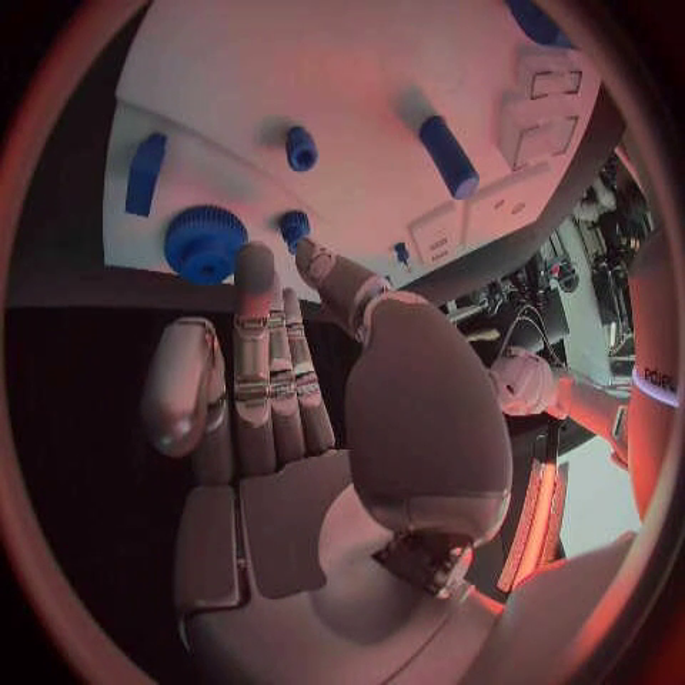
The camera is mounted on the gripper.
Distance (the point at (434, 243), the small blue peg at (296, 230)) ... 0.173 m.
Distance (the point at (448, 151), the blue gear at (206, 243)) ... 0.144 m.
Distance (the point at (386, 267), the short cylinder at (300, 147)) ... 0.211 m.
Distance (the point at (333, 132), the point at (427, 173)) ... 0.079 m.
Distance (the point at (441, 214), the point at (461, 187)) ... 0.109 m.
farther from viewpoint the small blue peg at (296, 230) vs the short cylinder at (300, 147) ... The small blue peg.
